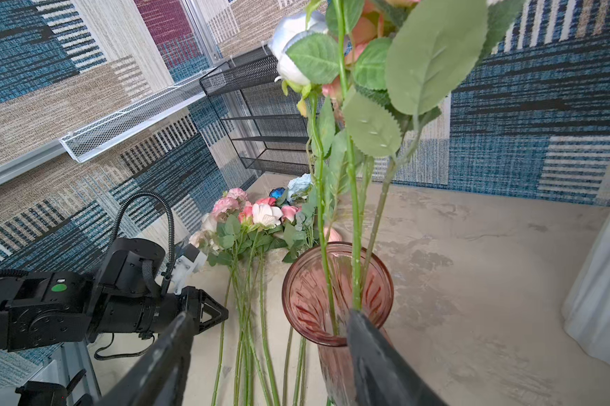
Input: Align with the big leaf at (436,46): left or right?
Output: right
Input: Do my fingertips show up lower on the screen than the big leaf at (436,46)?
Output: yes
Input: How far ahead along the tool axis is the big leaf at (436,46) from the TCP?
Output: 9.0 centimetres
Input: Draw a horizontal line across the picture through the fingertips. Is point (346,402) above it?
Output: no
